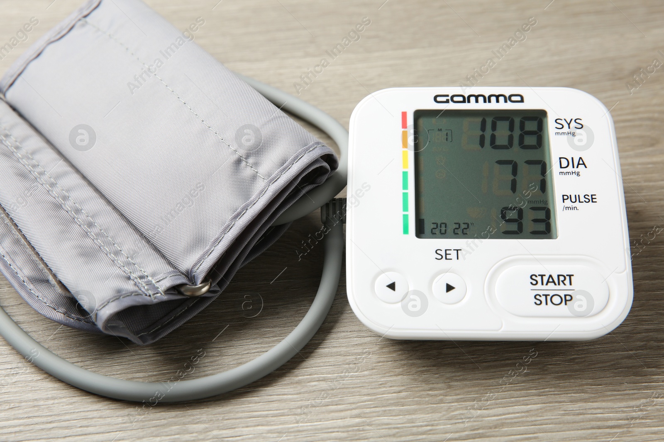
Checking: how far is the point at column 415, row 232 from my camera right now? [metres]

0.280 m.

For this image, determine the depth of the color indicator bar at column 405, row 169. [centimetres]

28.7 cm.

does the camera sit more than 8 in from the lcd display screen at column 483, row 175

Yes.

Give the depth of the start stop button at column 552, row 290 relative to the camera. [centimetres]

27.1 cm.

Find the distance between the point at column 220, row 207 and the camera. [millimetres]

261 mm.

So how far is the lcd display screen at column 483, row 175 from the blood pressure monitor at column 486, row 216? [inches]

0.8 in.

